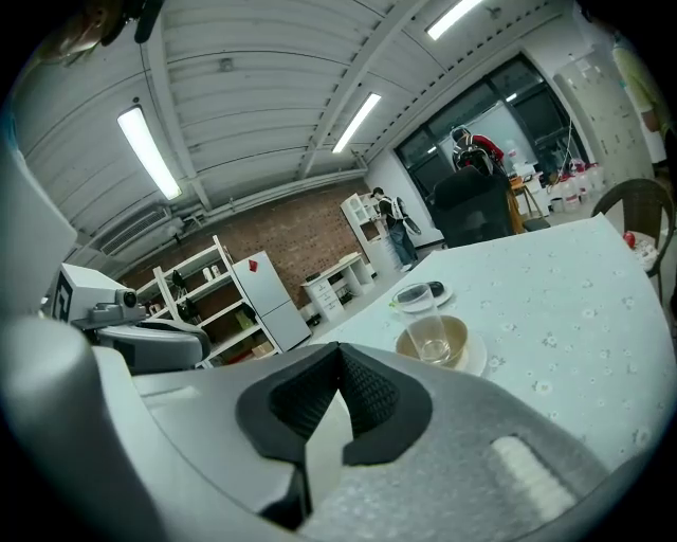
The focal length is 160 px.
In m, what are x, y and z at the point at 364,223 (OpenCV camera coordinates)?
(0.606, -0.989, 3.684)

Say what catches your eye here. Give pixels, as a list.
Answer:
- glass [432,337]
- eggplant plate [420,293]

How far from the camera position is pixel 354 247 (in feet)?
12.132

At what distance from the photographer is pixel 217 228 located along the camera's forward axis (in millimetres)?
2494

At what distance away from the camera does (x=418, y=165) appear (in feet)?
10.374

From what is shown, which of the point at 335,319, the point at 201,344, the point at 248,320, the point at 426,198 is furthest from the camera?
the point at 426,198

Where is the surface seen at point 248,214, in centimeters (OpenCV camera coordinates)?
(-175.2, -99.3, 277.6)

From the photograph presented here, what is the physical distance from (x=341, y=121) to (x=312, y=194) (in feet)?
5.416

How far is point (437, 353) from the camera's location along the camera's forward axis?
0.681 ft

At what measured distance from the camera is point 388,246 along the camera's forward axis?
333.0cm

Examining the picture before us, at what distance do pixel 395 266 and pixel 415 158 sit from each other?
8.587ft

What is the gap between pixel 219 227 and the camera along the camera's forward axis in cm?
251.4

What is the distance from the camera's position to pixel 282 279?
9.532 ft

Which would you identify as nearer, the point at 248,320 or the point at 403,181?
the point at 248,320

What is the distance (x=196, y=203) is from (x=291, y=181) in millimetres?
2023

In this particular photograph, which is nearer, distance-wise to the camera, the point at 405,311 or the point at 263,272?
the point at 405,311

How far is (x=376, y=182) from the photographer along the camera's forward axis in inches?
156.18

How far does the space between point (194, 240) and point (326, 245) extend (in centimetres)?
259.1
